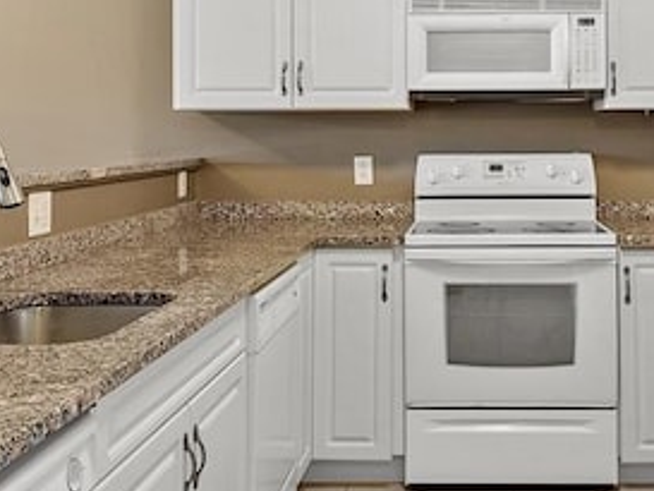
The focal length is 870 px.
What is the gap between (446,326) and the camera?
3085mm

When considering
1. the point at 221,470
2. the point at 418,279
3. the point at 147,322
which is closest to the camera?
the point at 147,322

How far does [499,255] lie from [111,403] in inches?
70.2

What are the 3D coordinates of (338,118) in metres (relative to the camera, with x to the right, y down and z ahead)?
(0.05, -0.55, 3.73)

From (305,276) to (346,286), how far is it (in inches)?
6.7

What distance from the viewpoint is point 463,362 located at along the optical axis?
3.08 meters

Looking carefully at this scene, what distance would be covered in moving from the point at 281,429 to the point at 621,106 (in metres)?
1.70

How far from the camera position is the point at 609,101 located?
3.17 m

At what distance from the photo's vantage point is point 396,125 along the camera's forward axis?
3668 millimetres

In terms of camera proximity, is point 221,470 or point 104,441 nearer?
point 104,441

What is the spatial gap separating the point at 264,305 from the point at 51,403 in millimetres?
1249

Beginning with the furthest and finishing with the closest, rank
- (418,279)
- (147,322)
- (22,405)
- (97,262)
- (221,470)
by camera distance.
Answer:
(418,279) → (97,262) → (221,470) → (147,322) → (22,405)

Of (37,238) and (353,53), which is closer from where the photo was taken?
(37,238)

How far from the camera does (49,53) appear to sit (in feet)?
12.9

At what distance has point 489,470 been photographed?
308 centimetres

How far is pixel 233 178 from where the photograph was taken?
3.84 metres

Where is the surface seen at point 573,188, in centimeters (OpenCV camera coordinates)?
(99, -23, 338)

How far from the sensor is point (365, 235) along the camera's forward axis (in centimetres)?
322

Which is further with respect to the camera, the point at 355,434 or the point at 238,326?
the point at 355,434

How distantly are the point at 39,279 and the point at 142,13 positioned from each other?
1.90 meters

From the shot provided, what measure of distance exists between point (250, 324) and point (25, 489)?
1.22 meters

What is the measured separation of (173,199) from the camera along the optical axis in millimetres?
3535

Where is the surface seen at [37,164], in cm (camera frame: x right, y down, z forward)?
(-123, -37, 398)
